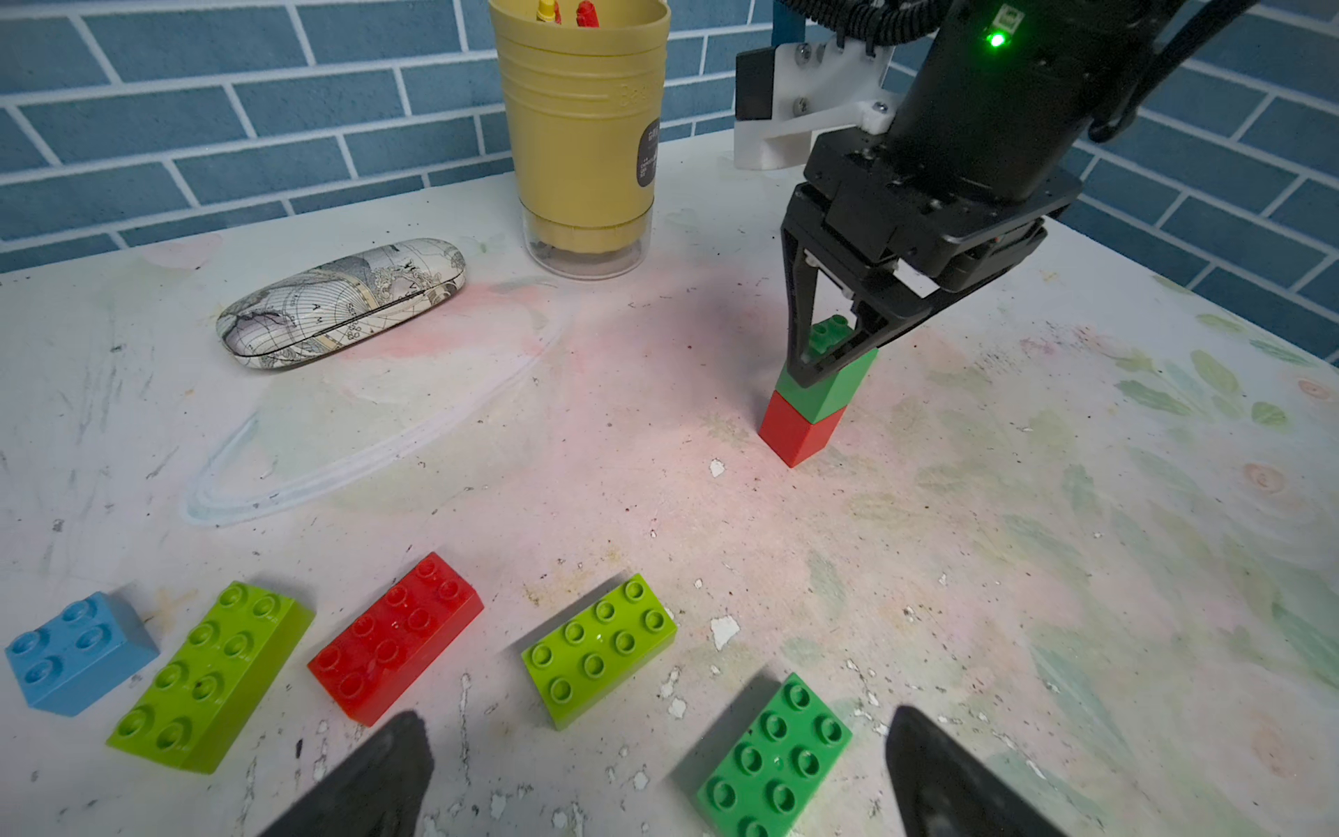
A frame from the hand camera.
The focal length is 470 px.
1. Teleop here, how wide is one of the loose bricks so I can set the jaws? (Unit: m) Round it. Tell me briefly.
Approximately 0.04 m.
2. Work out how far the long green brick is from the camera's viewpoint. (Unit: m) Round it. Tell me briefly.
About 0.19 m from the camera.
